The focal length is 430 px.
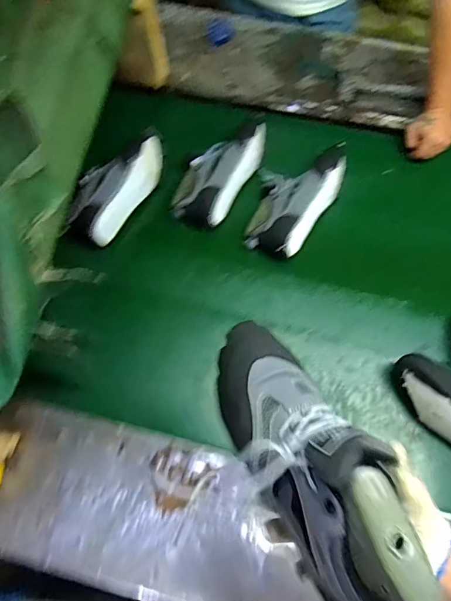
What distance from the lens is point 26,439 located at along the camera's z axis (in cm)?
73.4

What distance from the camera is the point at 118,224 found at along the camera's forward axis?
906 mm

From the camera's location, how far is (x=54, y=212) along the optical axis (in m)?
0.575

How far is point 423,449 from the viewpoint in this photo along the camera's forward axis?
0.787 m

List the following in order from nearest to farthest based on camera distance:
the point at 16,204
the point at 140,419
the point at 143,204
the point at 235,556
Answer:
the point at 16,204 → the point at 235,556 → the point at 140,419 → the point at 143,204

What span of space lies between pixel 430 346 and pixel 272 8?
865 millimetres

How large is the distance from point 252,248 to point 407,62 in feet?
1.941

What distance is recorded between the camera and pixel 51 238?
1.903ft

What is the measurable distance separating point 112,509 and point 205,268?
0.468 metres

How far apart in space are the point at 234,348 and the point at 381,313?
492 millimetres

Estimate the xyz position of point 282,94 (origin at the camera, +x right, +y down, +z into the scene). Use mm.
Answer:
(134, -481, 1014)

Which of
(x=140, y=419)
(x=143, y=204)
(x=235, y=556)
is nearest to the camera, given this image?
(x=235, y=556)

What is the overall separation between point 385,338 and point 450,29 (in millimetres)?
597

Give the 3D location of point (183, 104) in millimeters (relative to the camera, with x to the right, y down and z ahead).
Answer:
(-103, -475, 1052)

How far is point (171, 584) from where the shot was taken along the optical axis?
0.676m

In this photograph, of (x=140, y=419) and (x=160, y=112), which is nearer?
(x=140, y=419)

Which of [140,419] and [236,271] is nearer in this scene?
[140,419]

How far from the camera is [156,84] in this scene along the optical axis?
99.0 centimetres

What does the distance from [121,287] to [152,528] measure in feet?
1.405

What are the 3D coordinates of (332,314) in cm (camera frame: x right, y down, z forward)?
(21.3, 2.7, 86.2)

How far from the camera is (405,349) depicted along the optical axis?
844 mm

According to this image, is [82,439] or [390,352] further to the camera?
[390,352]

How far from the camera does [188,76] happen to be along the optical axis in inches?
41.12
